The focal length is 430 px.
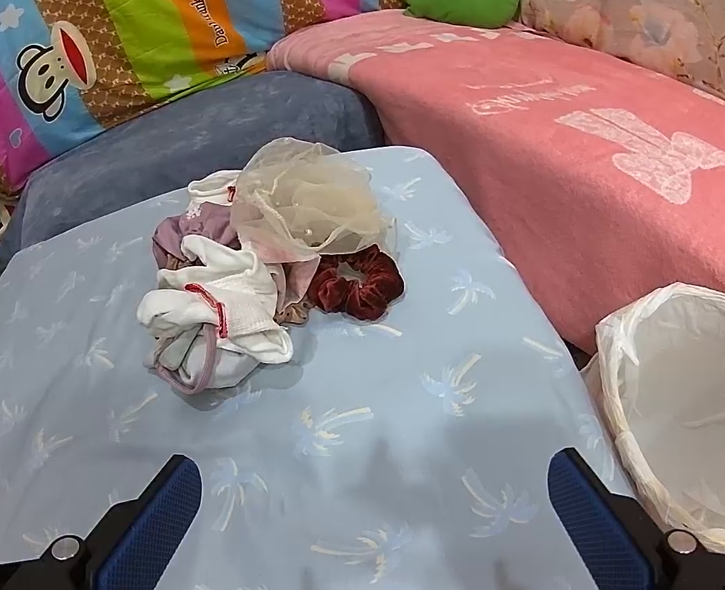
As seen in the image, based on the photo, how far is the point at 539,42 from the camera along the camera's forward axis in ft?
2.811

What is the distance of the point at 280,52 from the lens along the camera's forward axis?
3.156 ft

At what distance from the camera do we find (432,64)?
2.309 feet

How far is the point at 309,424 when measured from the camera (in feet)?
0.913

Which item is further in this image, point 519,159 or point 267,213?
point 519,159

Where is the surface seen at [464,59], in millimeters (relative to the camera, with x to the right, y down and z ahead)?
(193, -463, 726)

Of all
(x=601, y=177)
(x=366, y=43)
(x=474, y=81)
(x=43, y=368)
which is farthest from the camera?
(x=366, y=43)

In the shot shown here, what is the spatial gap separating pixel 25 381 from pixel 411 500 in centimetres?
39.1

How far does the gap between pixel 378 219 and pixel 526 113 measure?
13.59 inches

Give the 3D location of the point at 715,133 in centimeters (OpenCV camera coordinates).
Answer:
(59.9, -29.8, 50.5)

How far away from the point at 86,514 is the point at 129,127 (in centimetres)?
88.8

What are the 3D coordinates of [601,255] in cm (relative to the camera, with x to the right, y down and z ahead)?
(27.6, -5.1, 43.8)

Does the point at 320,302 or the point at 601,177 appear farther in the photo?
the point at 601,177

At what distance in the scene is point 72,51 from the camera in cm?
65.4

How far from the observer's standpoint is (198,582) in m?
0.202

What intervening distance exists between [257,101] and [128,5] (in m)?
0.400

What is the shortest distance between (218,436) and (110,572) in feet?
0.756

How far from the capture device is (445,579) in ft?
0.649

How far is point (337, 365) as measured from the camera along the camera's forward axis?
31.2 cm

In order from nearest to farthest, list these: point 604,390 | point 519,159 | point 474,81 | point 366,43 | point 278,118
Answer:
1. point 604,390
2. point 519,159
3. point 474,81
4. point 278,118
5. point 366,43

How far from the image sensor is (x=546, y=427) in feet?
0.846

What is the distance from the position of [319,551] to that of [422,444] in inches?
3.73

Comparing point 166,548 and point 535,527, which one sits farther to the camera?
point 535,527
